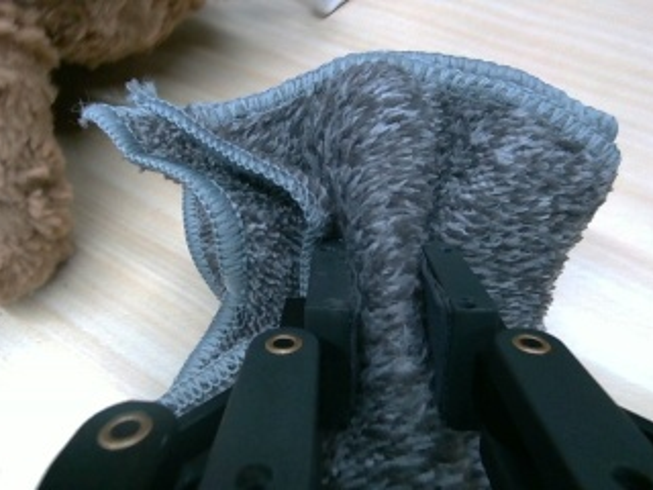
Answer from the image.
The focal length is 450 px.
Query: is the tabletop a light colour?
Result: yes, it's pale
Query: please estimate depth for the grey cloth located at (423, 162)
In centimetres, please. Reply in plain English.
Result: Somewhere near 9.6 centimeters.
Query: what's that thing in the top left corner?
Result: it's something brown and fluffy, maybe part of a plush toy.
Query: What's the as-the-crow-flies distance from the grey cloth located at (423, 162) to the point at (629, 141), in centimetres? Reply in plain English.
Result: approx 16.2 centimeters
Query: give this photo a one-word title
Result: grip
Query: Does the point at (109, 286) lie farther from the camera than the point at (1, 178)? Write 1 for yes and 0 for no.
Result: 1
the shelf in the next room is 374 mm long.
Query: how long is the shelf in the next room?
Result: 374 mm long
